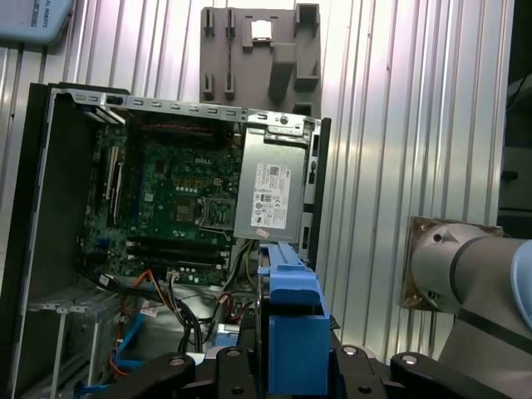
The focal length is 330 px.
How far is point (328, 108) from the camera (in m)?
0.575
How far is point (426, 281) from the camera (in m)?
0.527
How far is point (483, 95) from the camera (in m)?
0.584
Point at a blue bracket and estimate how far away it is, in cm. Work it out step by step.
Location: (300, 336)
Edges: (269, 321), (329, 316)
Size in the image = sqrt((329 - 269)**2 + (321 - 316)**2) = 60 px
True size ~ 2.2 cm
Distance from the camera = focal length * true size / size in the image = 330 * 2.2 / 60 = 12.1 cm
